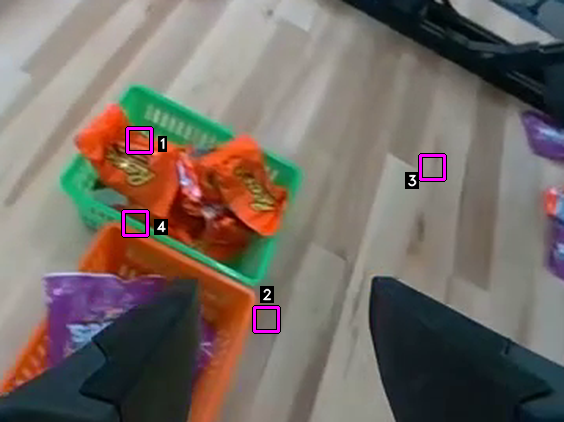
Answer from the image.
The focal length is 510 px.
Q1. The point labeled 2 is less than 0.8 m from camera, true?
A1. yes

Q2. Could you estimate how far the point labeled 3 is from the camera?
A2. 0.552 m.

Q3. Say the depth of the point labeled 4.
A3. Roughly 0.330 m from the viewpoint.

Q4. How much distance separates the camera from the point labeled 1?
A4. Roughly 0.362 m.

